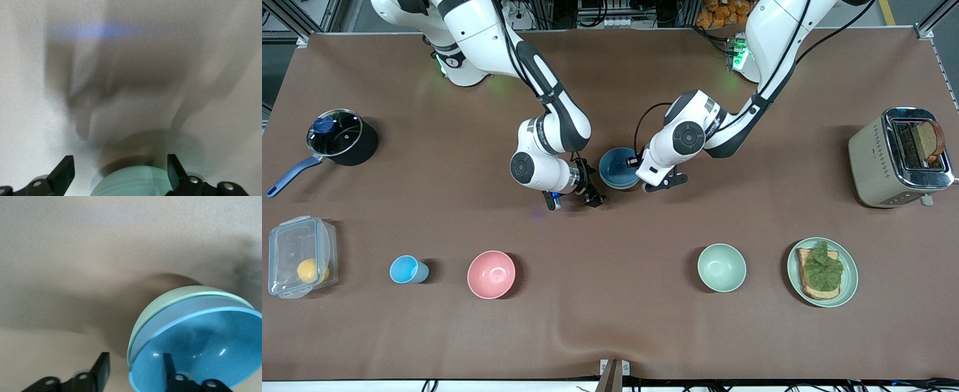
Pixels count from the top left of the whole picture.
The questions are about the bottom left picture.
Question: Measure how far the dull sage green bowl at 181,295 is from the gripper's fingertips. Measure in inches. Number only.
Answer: 3.2

